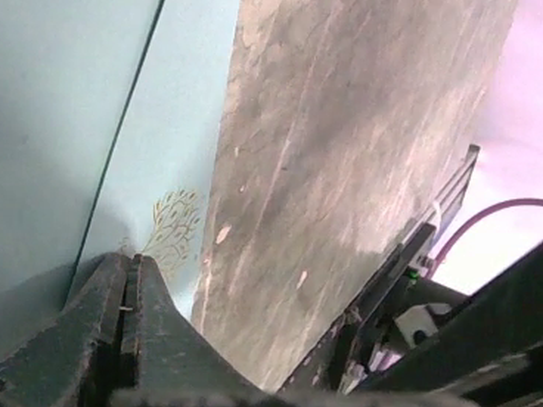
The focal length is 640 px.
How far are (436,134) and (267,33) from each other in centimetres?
32.2

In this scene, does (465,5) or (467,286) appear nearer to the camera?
(465,5)

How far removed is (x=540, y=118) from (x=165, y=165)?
2.065 ft

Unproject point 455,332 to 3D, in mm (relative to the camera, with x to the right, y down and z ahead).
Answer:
(40, 29, 152)

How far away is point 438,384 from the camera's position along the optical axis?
0.14m

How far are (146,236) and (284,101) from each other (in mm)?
75

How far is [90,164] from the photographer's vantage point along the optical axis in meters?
0.13

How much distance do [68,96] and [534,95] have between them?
26.03 inches

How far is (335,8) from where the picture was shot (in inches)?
8.68

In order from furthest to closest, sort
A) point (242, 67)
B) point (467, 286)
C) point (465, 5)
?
point (467, 286)
point (465, 5)
point (242, 67)

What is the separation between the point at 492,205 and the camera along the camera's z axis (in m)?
0.76

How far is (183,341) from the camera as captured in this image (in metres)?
0.09

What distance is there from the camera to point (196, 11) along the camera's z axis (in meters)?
0.14

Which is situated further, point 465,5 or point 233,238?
point 465,5

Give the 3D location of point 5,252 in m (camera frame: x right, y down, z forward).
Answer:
(-0.049, 0.009, 0.112)

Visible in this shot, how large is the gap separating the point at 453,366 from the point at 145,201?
0.254 ft

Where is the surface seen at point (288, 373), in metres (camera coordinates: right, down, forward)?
(0.008, 0.091, 0.350)

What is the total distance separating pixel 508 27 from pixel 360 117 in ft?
1.26

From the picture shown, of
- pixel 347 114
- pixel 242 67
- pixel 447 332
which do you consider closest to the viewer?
pixel 447 332

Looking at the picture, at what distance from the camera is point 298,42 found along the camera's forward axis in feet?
0.66

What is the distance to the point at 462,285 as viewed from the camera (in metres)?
0.81

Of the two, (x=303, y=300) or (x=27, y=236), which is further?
(x=303, y=300)

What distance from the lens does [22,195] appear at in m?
0.11
